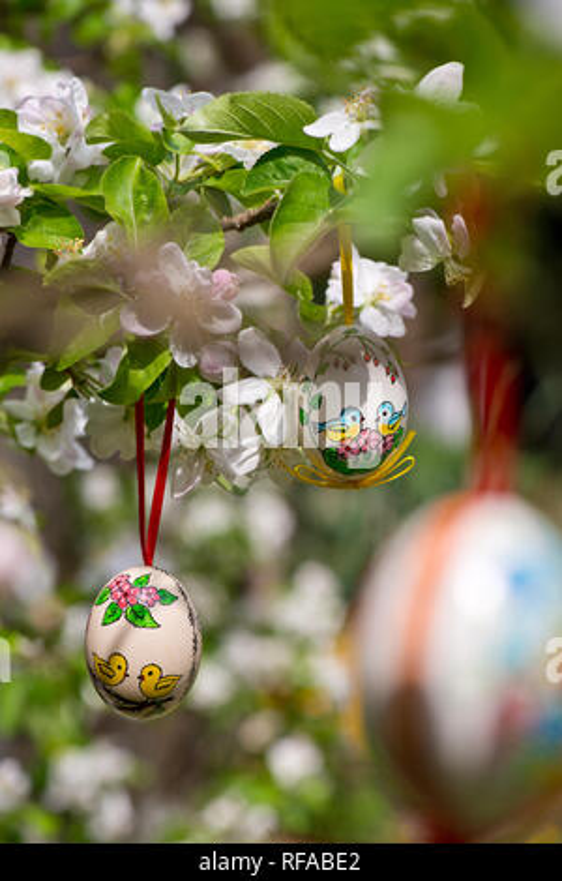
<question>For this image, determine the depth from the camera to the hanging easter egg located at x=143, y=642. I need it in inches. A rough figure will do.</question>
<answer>21 inches</answer>
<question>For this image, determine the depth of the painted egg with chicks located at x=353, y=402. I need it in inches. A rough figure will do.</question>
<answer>21 inches</answer>
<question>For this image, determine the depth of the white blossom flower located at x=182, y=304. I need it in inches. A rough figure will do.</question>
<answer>21 inches</answer>
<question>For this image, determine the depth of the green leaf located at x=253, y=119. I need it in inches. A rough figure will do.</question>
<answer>20 inches</answer>
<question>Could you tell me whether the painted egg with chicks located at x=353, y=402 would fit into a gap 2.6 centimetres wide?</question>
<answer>no</answer>
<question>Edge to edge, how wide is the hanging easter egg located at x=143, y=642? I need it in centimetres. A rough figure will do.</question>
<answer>4 centimetres</answer>
